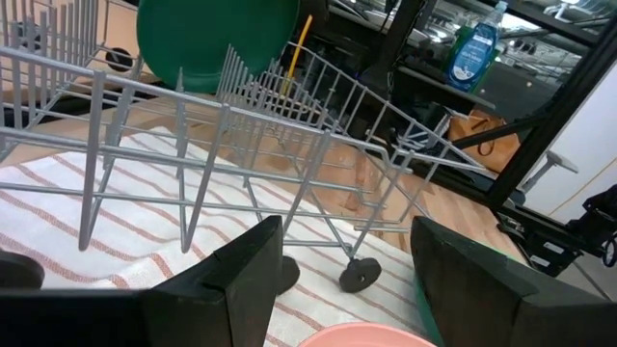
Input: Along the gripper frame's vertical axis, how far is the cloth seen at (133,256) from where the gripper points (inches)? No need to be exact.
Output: 4 in down
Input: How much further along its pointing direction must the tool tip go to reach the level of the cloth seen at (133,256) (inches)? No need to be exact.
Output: 5 in
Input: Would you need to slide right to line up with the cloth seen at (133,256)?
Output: no
